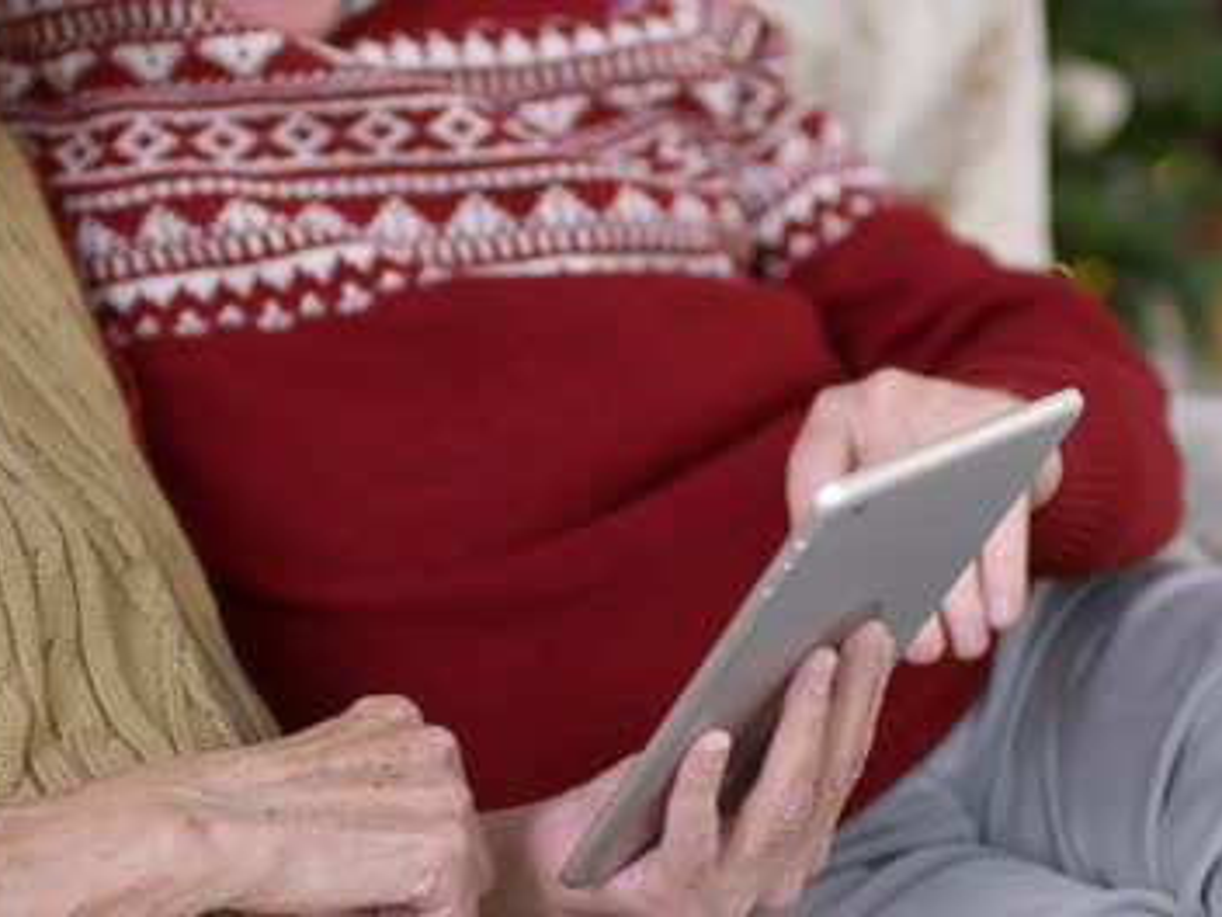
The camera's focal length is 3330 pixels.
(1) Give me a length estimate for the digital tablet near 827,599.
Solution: Approximately 20.0 centimetres.
